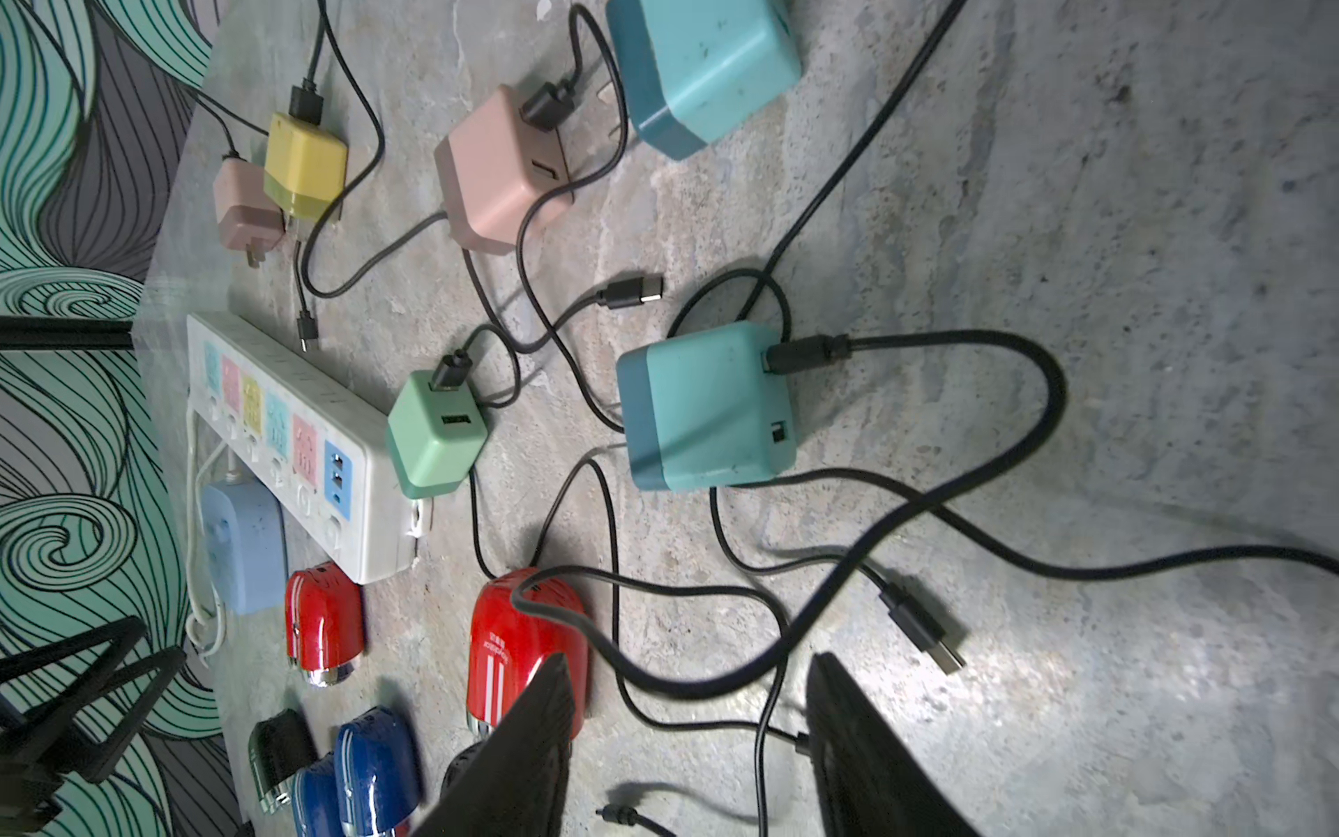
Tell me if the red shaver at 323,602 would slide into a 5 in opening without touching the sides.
yes

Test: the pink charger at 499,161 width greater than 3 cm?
yes

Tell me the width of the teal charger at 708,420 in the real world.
around 4.7 cm

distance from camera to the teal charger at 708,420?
around 12.7 cm

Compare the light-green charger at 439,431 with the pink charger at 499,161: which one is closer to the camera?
the pink charger

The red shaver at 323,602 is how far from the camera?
around 30.2 cm

